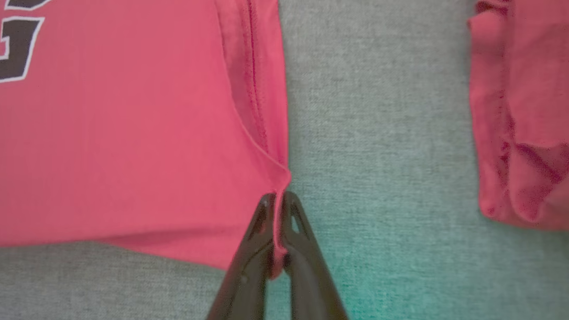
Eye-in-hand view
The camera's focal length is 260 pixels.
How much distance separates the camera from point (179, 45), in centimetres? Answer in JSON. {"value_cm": 13.4}
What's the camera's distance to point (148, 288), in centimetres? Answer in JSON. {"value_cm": 10.6}
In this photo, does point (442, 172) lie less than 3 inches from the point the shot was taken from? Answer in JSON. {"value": false}
